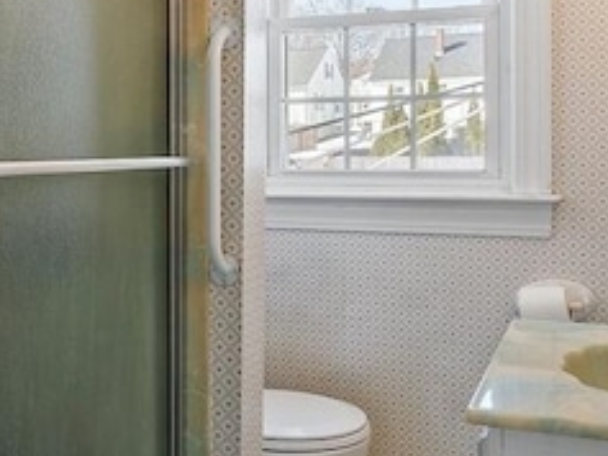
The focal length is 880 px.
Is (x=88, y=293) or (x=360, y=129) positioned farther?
(x=360, y=129)

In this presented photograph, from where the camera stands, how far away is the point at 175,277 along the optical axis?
181 centimetres

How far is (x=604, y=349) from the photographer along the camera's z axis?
1.83m

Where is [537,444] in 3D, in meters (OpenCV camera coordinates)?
(0.34, 0.32, 1.40)

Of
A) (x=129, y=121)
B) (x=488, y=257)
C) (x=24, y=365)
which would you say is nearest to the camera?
(x=24, y=365)

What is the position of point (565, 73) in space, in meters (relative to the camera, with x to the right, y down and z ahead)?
(0.70, -0.42, 2.42)

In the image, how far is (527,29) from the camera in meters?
2.42

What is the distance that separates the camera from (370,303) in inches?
103

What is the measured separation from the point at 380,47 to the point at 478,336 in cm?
89

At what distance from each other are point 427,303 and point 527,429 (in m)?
1.18

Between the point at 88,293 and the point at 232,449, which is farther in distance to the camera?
the point at 232,449

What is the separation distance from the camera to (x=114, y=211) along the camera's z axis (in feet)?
5.23

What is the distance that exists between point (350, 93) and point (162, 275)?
115 centimetres

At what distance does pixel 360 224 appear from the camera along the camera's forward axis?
102 inches

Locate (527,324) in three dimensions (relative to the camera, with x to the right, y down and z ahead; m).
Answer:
(0.47, 0.20, 1.98)

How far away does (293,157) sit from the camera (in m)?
2.78

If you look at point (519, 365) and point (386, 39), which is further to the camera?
point (386, 39)

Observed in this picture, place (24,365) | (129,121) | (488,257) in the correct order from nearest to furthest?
(24,365) → (129,121) → (488,257)

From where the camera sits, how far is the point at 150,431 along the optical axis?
1.76 m

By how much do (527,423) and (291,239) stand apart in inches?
54.5

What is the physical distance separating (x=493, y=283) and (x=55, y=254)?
1.42m

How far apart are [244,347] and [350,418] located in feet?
1.79

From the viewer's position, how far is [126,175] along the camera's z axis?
163 cm
